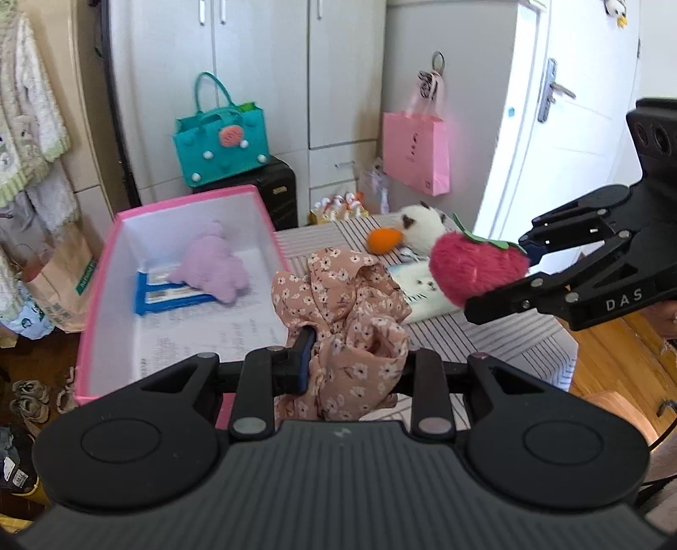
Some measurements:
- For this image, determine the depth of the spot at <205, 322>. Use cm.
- 34.7cm
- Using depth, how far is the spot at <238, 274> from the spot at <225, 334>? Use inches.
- 2.8in
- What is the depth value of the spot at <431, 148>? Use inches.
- 36.6in
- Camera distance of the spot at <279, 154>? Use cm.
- 115.5cm
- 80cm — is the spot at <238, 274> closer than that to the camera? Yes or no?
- yes
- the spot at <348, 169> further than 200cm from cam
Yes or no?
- no
